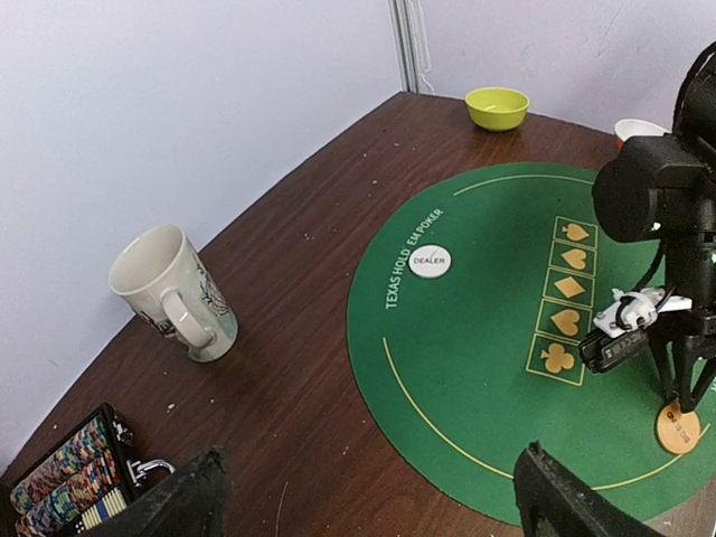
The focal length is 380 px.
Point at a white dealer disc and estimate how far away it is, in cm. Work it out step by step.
Pixel: (431, 260)
Endpoints: (408, 261), (450, 261)
Apparent span = 450 − 408 = 42 px
Real span ≈ 4.7 cm
Distance from the camera = focal length × real span ÷ apparent span = 380 × 4.7 ÷ 42 = 42.5 cm
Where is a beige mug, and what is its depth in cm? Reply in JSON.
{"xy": [160, 290], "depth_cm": 29.3}
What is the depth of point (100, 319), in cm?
43.1
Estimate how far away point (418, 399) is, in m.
0.322
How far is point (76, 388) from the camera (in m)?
0.396
